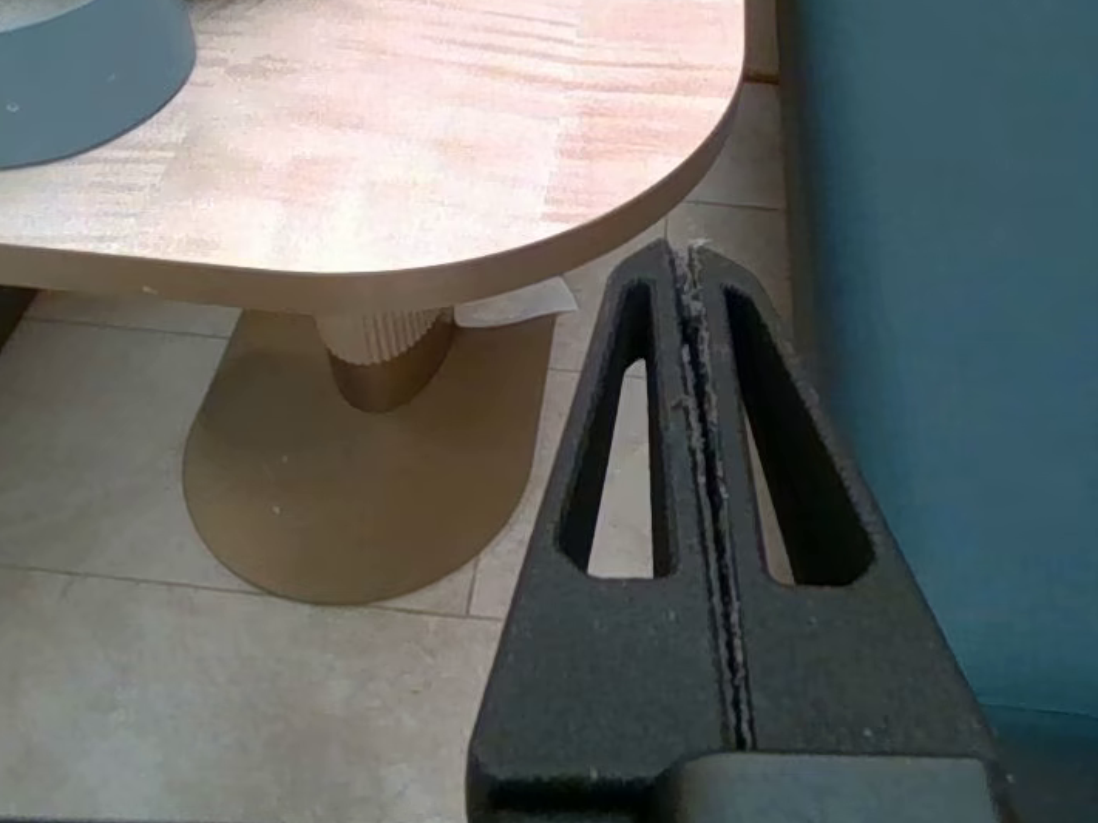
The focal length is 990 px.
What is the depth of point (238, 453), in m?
1.098
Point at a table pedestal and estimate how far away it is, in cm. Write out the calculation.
Location: (360, 445)
Endpoints: (186, 457), (532, 457)
Span in the image = 532 - 186 = 346 px
Physical span ≈ 38.2 cm
Depth = focal length × physical span / span in the image = 990 × 38.2 / 346 = 109.3 cm
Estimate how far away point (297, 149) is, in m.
0.347
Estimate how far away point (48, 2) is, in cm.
31.5
